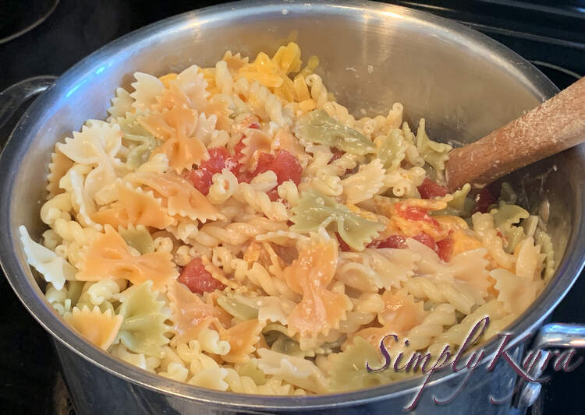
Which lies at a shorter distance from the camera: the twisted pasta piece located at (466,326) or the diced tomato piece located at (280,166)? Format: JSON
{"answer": "twisted pasta piece"}

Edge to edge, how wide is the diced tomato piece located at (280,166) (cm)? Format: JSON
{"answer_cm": 1.6}

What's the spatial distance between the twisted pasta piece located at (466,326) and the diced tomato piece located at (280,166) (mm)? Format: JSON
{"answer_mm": 115}

